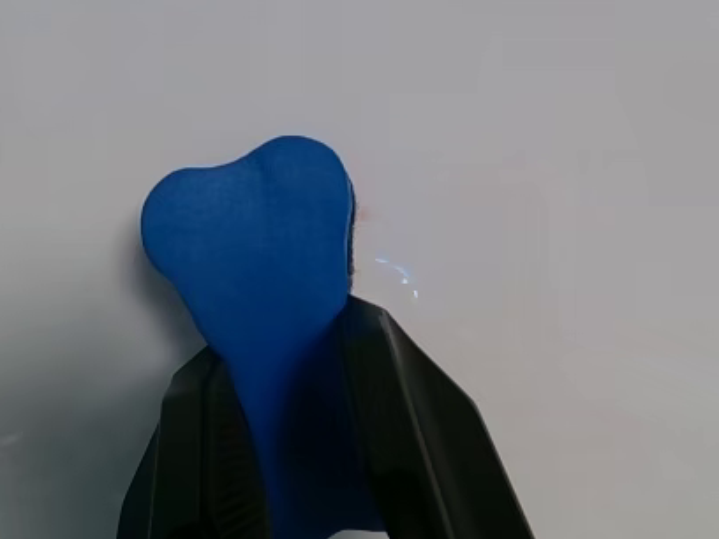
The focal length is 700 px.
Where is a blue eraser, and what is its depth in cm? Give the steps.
Pixel: (258, 272)
Edge pixels: (230, 162), (351, 527)
Apparent span = √((351 − 230)² + (527 − 162)²) = 385 px
Actual span ≈ 7.2 cm
Distance from the camera = focal length × actual span / apparent span = 700 × 7.2 / 385 = 13.1 cm
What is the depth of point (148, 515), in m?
0.093
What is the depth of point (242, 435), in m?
0.117
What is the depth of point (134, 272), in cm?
16.2
